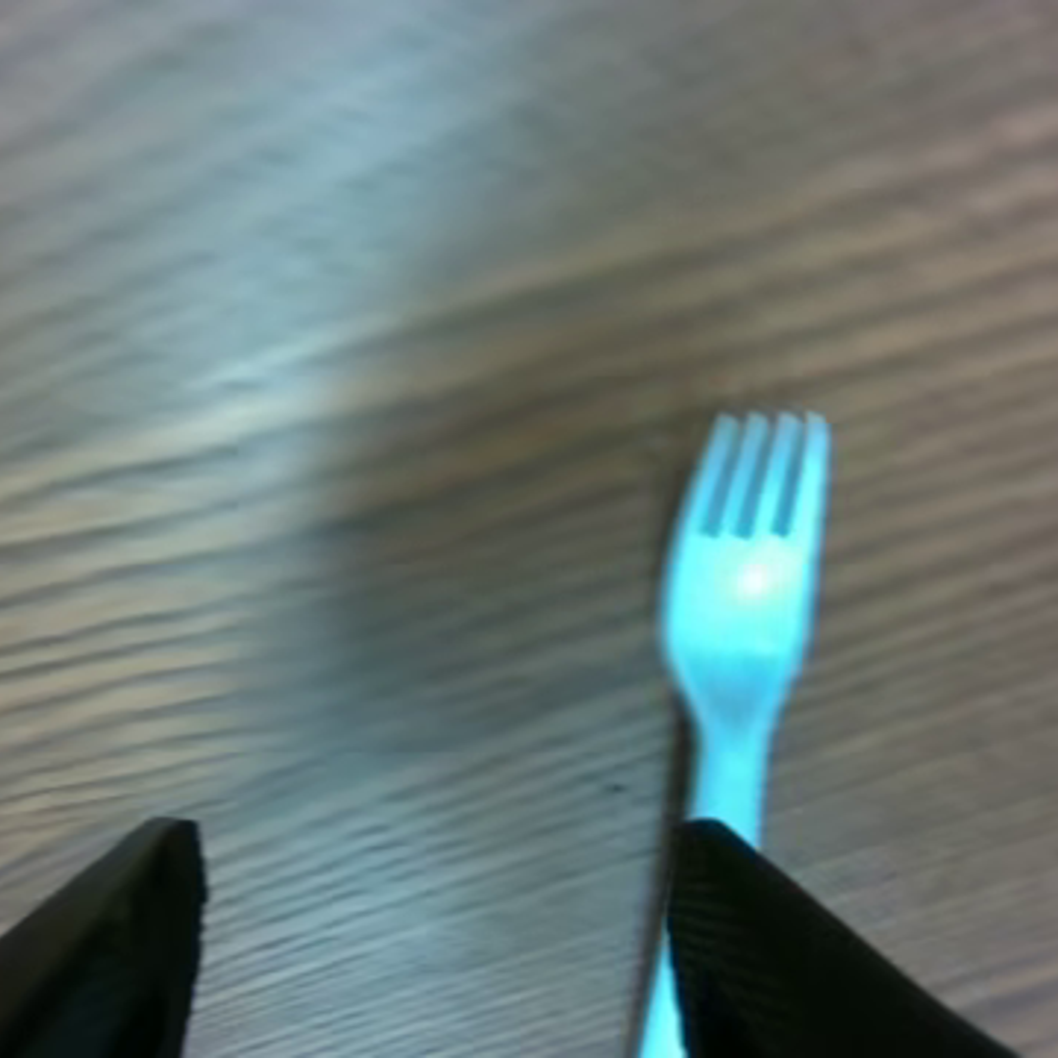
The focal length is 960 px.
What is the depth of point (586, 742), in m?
0.180
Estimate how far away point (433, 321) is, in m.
0.160
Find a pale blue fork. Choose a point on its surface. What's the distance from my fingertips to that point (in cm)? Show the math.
Where the fingertips would meet: pixel (415, 875), depth ~ 9.5 cm
Pale blue fork: pixel (750, 527), depth ~ 16.0 cm
Ahead = object depth - fingertip depth = 16.0 - 9.5 = 6.5 cm
Right of the fingertips ~ 5.6 cm
Down from the fingertips ~ -3.4 cm
Total distance = sqrt(ahead**2 + right**2 + down**2) = sqrt(6.5**2 + 5.6**2 + (-3.4)**2) = 9.2 cm
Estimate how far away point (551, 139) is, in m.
0.152
